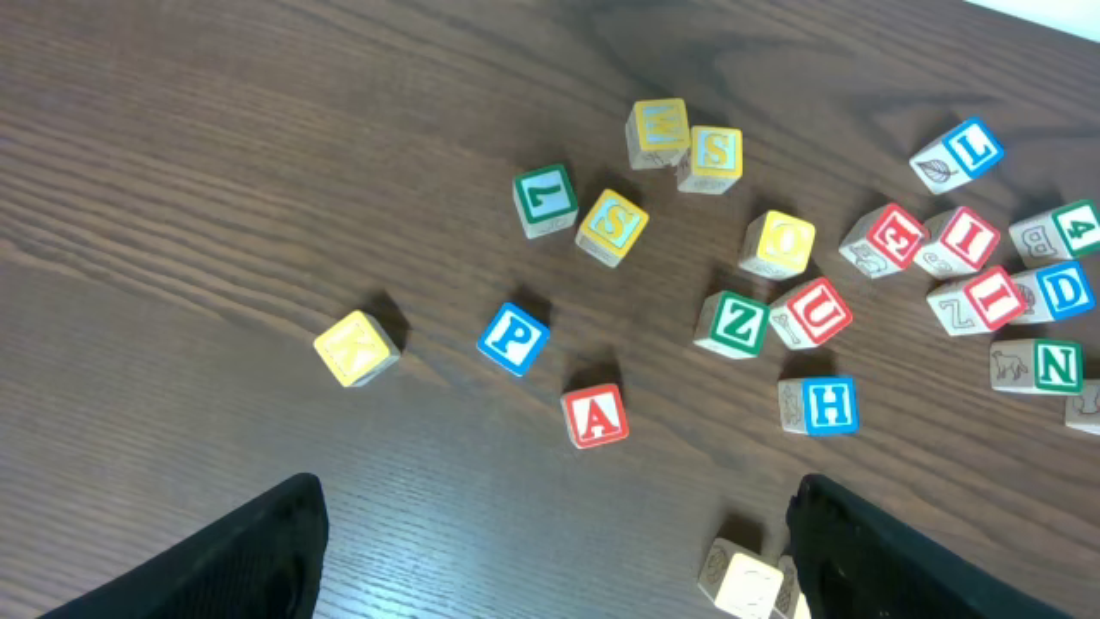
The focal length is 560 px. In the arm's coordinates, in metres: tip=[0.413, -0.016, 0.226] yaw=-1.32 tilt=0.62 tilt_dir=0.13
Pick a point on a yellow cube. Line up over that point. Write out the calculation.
Yellow cube: pixel (612, 226)
Where the gripper would land: (516, 431)
Offset right in the image ≈ 0.050 m
Offset up in the image ≈ 0.115 m
Image right, in the arm's axes = (cos(yaw), sin(yaw)) = (cos(-1.32), sin(-1.32)) = (0.248, -0.969)
Image up, in the arm's axes = (-sin(yaw), cos(yaw)) = (0.969, 0.248)
Move = offset right × image right + offset up × image up = 0.050 × (0.248, -0.969) + 0.115 × (0.969, 0.248) = (0.124, -0.020) m
Target = tip + move = (0.413, -0.016) + (0.124, -0.020) = (0.537, -0.036) m
Length of the move = √(0.124² + (-0.020)²) = 0.126 m
Lined up to begin with (within 0.02 m)? 0.126 ≥ 0.02, so no
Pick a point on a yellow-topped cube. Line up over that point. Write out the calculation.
Yellow-topped cube: pixel (659, 131)
Where the gripper would land: (516, 431)
Offset right in the image ≈ 0.077 m
Offset up in the image ≈ 0.172 m
Image right, in the arm's axes = (cos(yaw), sin(yaw)) = (cos(-1.32), sin(-1.32)) = (0.248, -0.969)
Image up, in the arm's axes = (-sin(yaw), cos(yaw)) = (0.969, 0.248)
Move = offset right × image right + offset up × image up = 0.077 × (0.248, -0.969) + 0.172 × (0.969, 0.248) = (0.186, -0.032) m
Target = tip + move = (0.413, -0.016) + (0.186, -0.032) = (0.599, -0.048) m
Length of the move = √(0.186² + (-0.032)²) = 0.189 m
Lined up to begin with (within 0.02 m)? 0.189 ≥ 0.02, so no
